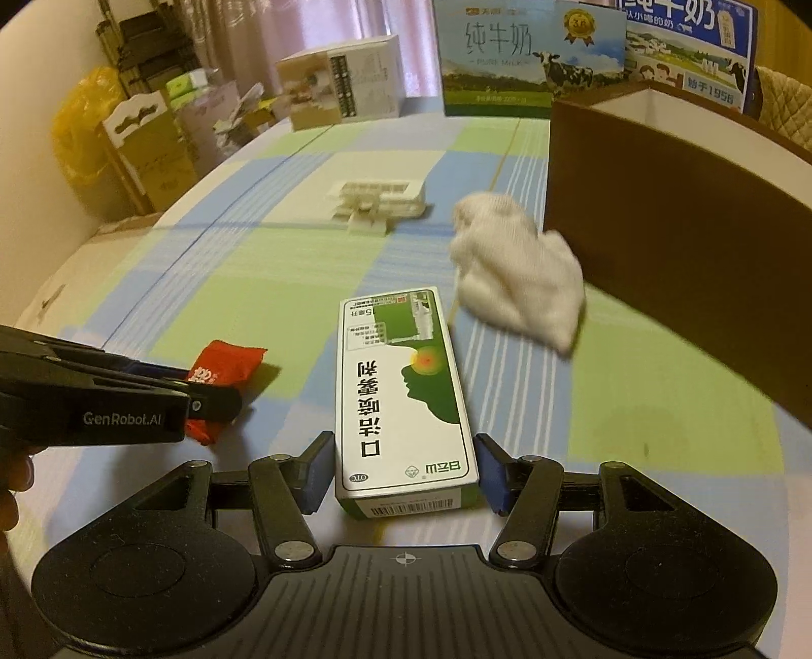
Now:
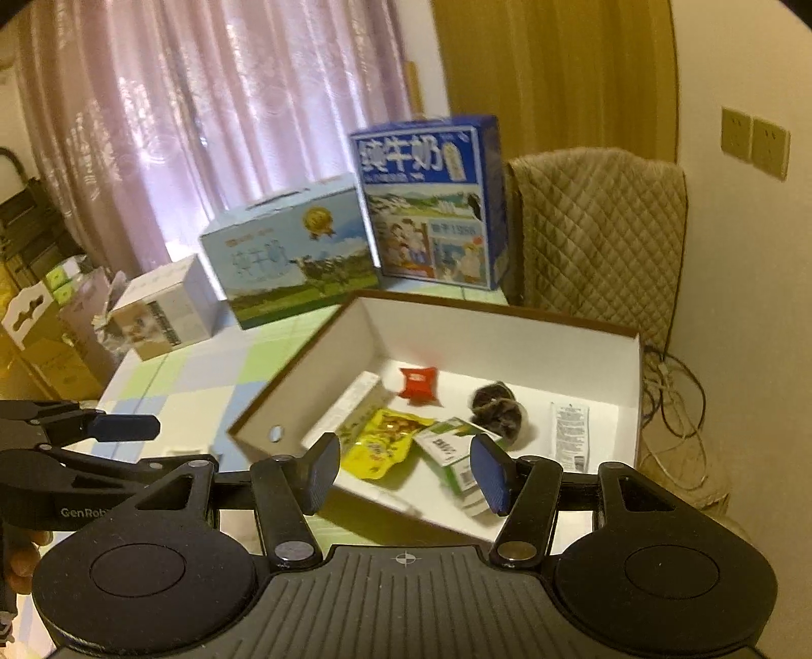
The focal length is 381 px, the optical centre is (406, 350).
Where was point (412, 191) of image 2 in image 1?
[676, 40]
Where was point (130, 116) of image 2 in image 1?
out of view
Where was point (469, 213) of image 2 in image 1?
[731, 81]
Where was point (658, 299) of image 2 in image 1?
out of view
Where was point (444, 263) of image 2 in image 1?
hidden
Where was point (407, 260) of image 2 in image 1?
hidden
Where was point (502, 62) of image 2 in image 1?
out of view
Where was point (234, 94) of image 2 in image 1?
out of view
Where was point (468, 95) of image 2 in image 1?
out of view
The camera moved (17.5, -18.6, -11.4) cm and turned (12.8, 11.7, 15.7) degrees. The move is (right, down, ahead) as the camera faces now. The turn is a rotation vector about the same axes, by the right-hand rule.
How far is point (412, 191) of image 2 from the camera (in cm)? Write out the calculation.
In image 1: (676, 40)
Lens distortion: too large to triangulate
Estimated depth ≈ 55.9 cm
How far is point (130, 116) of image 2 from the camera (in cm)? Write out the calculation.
In image 1: out of view, so can't triangulate
Estimated depth ≈ 104.9 cm
